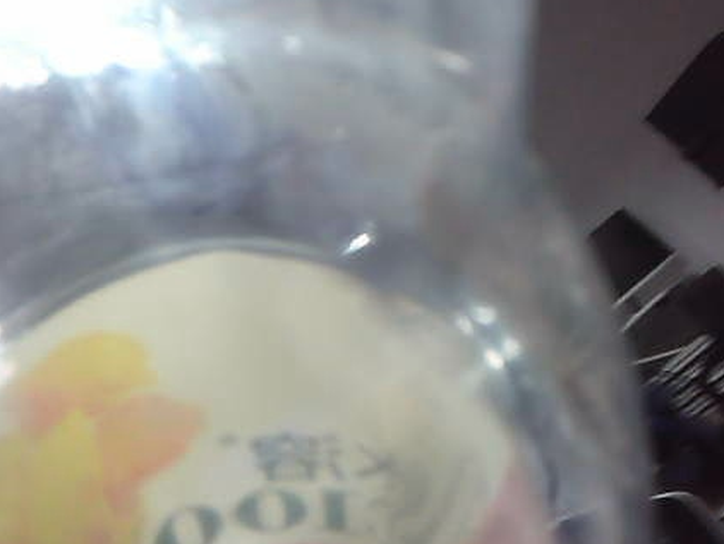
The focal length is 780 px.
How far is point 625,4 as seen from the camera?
2.985m

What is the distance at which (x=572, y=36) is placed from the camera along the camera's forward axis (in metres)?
3.048

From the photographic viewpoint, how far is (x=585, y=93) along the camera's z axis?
10.254 feet

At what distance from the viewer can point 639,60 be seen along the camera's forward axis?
10.032 feet

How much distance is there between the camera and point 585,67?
10.129 feet

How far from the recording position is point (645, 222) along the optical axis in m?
3.287

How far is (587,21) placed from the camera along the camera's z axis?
9.919ft

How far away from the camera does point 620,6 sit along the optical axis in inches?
117.66

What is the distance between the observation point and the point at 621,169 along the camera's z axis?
3.225m
